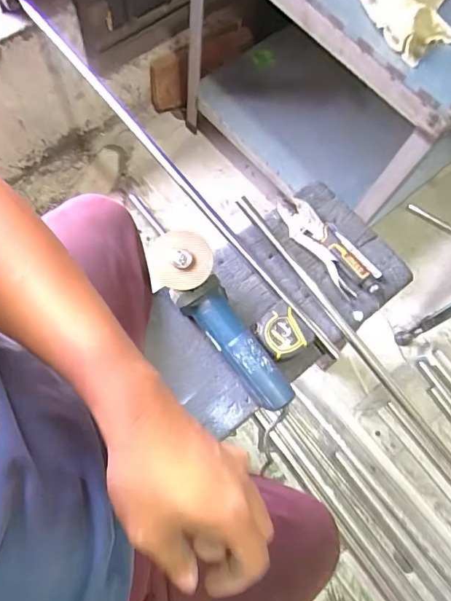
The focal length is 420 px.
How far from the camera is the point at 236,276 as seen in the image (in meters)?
0.700

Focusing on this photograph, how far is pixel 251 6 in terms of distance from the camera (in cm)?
115.8

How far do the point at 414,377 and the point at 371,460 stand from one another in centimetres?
23.0

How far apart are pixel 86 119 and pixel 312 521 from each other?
112.4 centimetres

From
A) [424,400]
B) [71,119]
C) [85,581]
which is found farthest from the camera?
[71,119]

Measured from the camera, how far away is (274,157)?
116.1 cm

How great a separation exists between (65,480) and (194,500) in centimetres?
9.8

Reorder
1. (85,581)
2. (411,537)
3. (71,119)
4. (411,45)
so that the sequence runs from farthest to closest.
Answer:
(71,119) > (411,537) > (411,45) > (85,581)

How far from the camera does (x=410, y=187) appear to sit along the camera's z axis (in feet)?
3.403

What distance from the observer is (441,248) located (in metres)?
1.183

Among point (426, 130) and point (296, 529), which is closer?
point (296, 529)

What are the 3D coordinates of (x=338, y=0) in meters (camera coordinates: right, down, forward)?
(0.186, -0.504, 0.748)

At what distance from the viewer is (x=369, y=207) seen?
0.852 meters

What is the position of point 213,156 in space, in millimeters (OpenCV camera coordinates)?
(-40, -426, 1268)

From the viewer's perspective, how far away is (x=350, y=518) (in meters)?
0.961

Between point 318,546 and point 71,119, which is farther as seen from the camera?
point 71,119

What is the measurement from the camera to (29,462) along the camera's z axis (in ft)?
0.830

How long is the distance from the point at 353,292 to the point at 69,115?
91.2 centimetres

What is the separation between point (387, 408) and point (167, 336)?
2.080 feet

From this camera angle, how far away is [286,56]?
3.690 ft

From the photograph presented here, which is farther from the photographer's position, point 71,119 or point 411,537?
point 71,119

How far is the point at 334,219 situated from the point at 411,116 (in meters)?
0.184

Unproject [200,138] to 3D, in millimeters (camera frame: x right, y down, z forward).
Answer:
(-78, -476, 1260)
